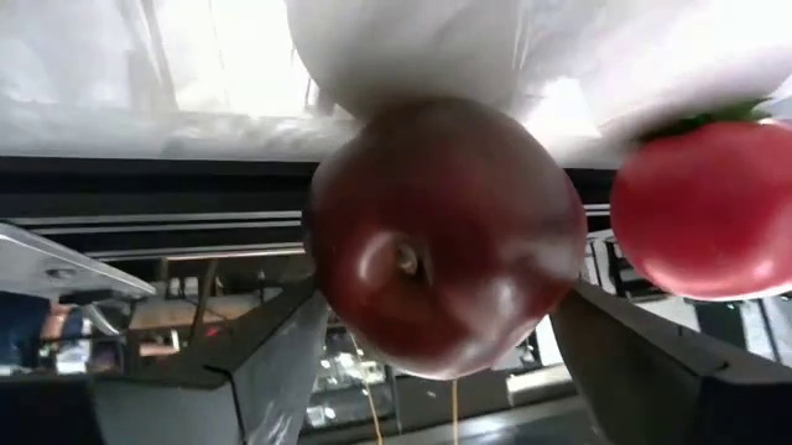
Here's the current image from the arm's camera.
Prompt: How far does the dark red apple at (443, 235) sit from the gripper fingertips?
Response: 3 cm

